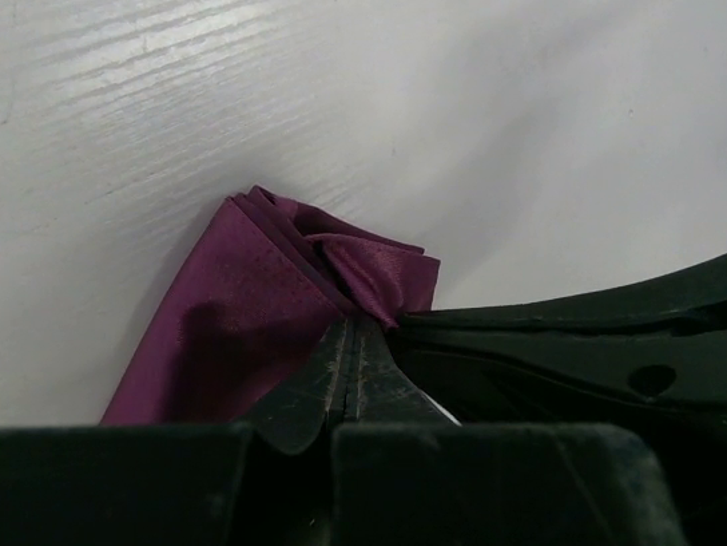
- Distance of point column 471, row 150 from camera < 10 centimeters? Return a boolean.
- False
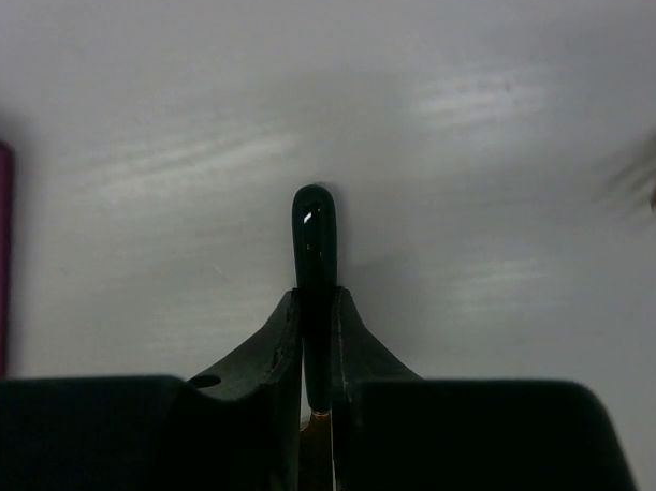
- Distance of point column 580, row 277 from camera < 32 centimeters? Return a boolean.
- True
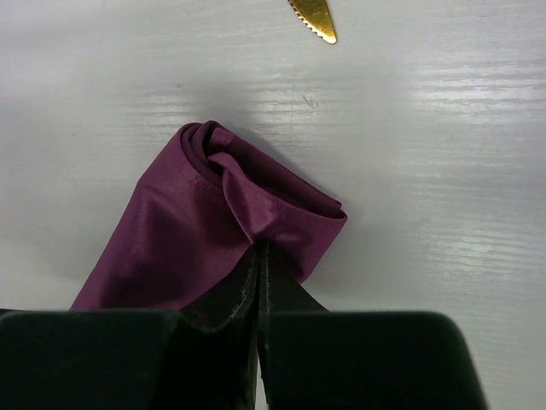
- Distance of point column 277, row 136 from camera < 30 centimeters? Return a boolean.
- True
